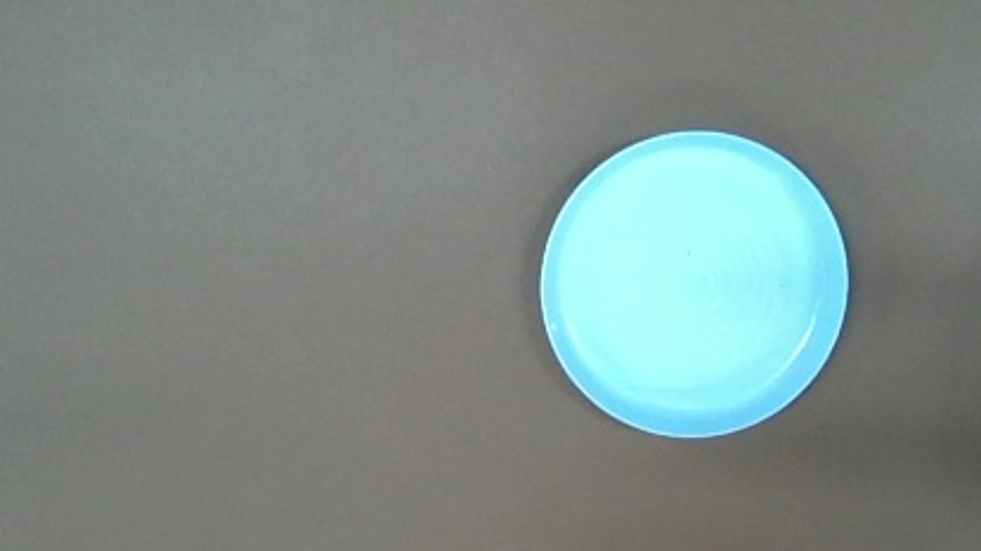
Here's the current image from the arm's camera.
true width of the blue plate at (693, 284): 18.7 cm
the blue plate at (693, 284) camera distance: 56.7 cm
